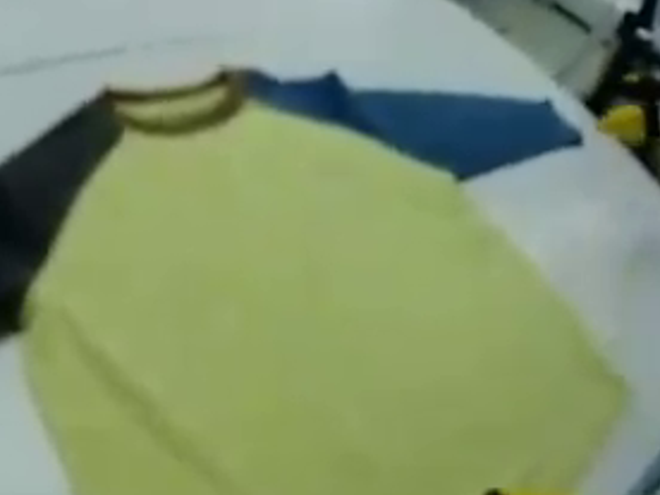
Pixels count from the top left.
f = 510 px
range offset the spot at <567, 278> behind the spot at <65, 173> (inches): 3.3
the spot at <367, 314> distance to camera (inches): 12.6
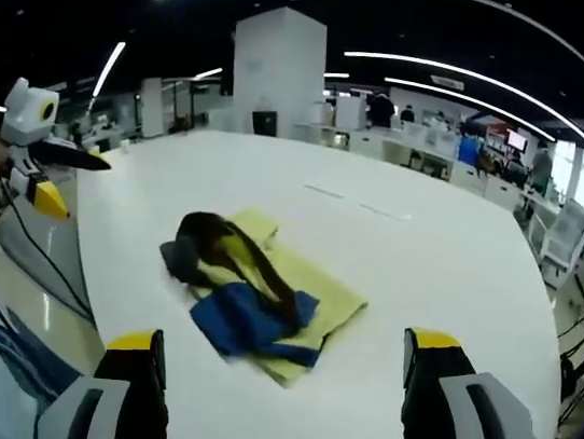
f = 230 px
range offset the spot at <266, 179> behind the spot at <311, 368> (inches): 19.1
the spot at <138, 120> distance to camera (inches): 185.2
